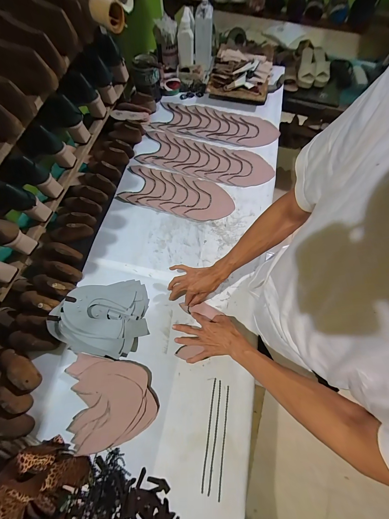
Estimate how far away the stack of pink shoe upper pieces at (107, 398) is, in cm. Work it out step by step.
Endpoints: (88, 355), (88, 455)
True span ≈ 26.2 cm
Apparent span = 455 - 355 = 100 px
Focal length ≈ 200 px
Distance = focal length * true span / apparent span = 200 * 26.2 / 100 = 52.4 cm
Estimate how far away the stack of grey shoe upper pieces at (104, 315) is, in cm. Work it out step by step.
Endpoints: (46, 322), (146, 322)
True span ≈ 28.0 cm
Apparent span = 146 - 46 = 100 px
Distance = focal length * true span / apparent span = 200 * 28.0 / 100 = 56.0 cm
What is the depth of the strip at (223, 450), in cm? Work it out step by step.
Endpoints: (228, 385), (218, 502)
True span ≈ 29.5 cm
Apparent span = sqrt((228 - 218)^2 + (502 - 385)^2) = 117 px
Distance = focal length * true span / apparent span = 200 * 29.5 / 117 = 50.4 cm
